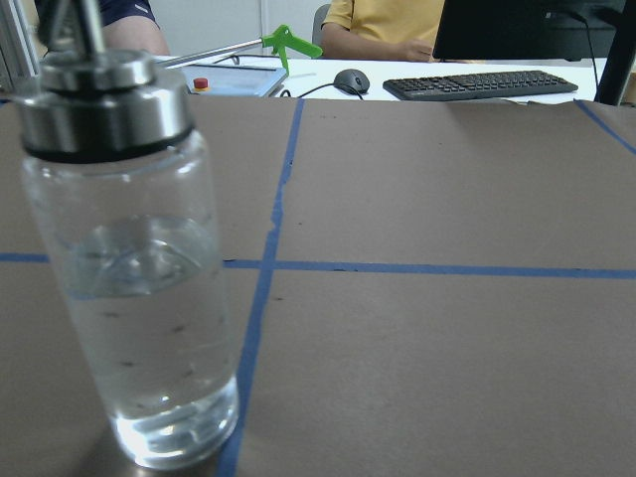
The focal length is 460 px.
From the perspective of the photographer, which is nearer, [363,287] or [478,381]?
[478,381]

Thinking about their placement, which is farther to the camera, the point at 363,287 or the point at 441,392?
the point at 363,287

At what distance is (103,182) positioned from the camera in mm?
139

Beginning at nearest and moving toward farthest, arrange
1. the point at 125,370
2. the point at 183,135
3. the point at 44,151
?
1. the point at 44,151
2. the point at 183,135
3. the point at 125,370

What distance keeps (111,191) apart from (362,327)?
0.610 feet

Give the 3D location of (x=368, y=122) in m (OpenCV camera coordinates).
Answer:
(0.063, -0.148, 0.596)

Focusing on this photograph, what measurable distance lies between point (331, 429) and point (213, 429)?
5.8cm

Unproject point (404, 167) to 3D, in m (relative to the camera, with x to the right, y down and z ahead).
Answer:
(0.090, -0.073, 0.483)

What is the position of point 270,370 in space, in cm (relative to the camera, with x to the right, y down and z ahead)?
(-2.7, 7.5, 25.8)

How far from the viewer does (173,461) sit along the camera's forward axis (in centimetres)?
20.5

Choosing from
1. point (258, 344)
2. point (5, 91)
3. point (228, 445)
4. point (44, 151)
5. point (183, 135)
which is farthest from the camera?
point (5, 91)

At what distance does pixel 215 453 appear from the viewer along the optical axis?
0.21 metres

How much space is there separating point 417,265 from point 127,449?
0.22 meters

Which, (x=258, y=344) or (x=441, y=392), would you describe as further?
(x=258, y=344)

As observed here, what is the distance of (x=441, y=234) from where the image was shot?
1.242 ft

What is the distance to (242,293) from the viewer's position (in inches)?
12.25

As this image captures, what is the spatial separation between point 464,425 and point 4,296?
0.29 metres

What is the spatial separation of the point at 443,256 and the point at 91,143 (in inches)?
10.84

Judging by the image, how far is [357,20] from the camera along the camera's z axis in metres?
1.40

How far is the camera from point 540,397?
0.809 ft

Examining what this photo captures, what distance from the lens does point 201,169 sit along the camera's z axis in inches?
6.74

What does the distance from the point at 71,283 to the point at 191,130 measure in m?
0.07

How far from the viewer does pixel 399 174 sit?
469 millimetres
